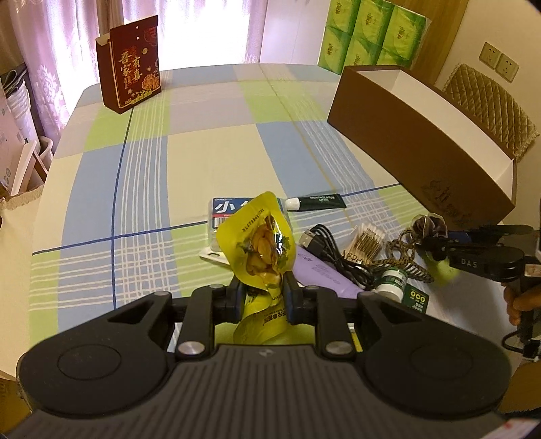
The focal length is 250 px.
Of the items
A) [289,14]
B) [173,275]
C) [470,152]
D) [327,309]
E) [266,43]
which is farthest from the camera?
[266,43]

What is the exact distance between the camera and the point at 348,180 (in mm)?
353

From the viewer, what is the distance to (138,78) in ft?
1.19

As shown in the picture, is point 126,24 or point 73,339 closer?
point 73,339

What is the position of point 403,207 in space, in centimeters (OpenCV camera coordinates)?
(20.7, -1.0, 33.8)

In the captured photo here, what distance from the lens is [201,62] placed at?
4.080 feet

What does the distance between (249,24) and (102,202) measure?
1.35 meters

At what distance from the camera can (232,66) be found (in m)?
0.55

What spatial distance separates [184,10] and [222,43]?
310 mm

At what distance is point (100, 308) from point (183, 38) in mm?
1408

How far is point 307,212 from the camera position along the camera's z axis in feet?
1.01

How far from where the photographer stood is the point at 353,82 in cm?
34.7

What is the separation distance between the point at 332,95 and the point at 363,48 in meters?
0.18

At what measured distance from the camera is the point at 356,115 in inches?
14.87

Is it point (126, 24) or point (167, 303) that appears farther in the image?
point (126, 24)

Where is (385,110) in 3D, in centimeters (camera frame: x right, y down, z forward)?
(18.3, -15.8, 32.8)

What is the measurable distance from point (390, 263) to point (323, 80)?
0.50 m

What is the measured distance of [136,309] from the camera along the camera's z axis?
0.262 ft

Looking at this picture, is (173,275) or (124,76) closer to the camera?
(173,275)

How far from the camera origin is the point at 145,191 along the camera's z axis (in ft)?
0.97

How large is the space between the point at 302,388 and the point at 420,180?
1.249 ft

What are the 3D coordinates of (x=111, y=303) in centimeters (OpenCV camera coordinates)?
(-15.5, 9.0, 20.8)

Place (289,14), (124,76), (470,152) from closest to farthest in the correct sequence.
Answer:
1. (124,76)
2. (470,152)
3. (289,14)
